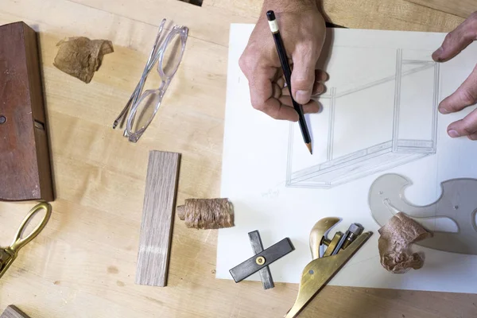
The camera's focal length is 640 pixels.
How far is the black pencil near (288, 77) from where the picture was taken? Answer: Approximately 69.6cm.
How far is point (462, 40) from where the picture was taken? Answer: Approximately 71.8cm.
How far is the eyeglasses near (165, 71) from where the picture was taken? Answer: Approximately 75.9cm.
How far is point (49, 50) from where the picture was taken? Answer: Approximately 77.1cm.
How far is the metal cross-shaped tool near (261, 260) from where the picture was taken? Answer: Approximately 72.4cm.
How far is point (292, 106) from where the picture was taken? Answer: Approximately 73.7cm.
